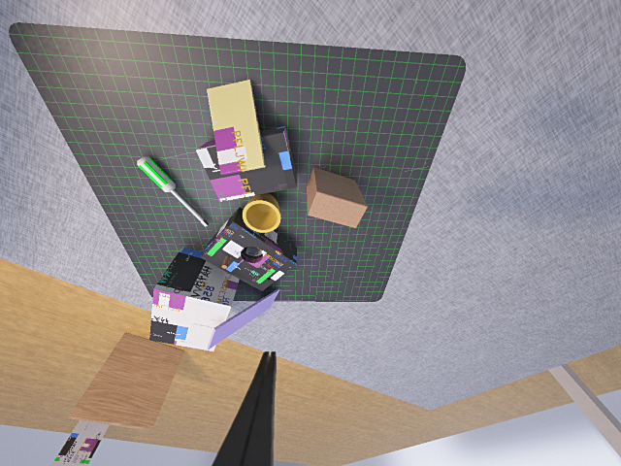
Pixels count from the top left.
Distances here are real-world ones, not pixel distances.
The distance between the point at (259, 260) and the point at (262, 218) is 6.7 centimetres.
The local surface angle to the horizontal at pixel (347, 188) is 90 deg.
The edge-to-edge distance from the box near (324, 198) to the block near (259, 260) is 9.2 centimetres.
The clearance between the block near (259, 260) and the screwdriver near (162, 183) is 1.8 centimetres.
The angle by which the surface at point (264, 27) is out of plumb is 90 deg.
